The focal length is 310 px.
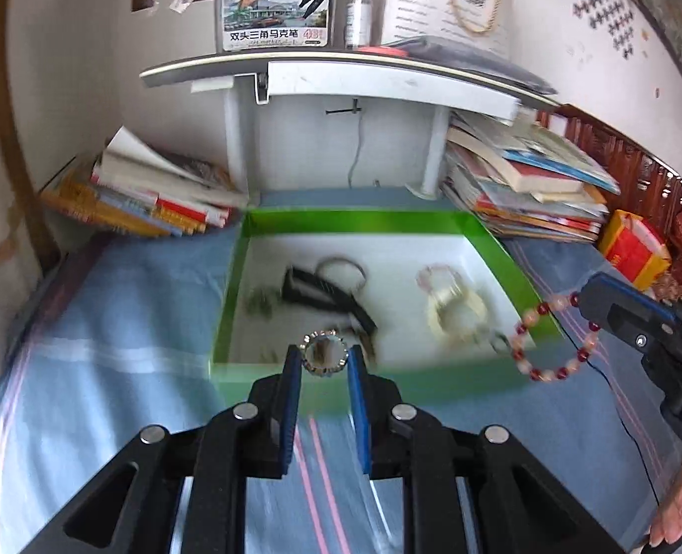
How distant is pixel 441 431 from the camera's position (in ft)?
0.230

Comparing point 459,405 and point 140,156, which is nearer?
point 459,405

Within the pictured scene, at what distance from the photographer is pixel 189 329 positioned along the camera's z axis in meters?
0.276

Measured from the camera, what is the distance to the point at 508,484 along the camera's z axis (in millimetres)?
49

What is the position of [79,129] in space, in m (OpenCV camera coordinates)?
(-0.452, -0.261, 0.338)

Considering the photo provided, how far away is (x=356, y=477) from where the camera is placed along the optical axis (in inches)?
7.41

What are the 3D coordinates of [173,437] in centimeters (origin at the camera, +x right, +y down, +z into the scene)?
(-4.5, 4.4, 6.6)

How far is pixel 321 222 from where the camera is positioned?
1.109 ft

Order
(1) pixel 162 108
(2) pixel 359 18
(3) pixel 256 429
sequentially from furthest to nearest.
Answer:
(1) pixel 162 108 → (2) pixel 359 18 → (3) pixel 256 429

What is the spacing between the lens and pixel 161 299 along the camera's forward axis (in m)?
0.301

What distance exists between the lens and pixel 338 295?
0.311 metres

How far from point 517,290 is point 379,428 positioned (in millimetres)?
261

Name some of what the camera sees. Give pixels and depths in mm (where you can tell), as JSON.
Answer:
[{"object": "thin bangle", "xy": [340, 266]}, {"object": "green box", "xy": [254, 370]}, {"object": "small beaded ring bracelet", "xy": [322, 355]}, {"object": "pale chunky bracelet", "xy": [453, 307]}, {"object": "white desk shelf", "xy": [346, 74], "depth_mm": 204}, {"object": "blue striped cloth", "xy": [114, 339], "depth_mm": 250}]

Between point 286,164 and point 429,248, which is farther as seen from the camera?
point 286,164

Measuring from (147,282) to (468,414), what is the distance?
37.3cm

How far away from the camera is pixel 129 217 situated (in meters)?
0.350

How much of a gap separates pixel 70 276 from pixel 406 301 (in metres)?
0.452

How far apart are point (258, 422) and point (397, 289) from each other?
0.280 m
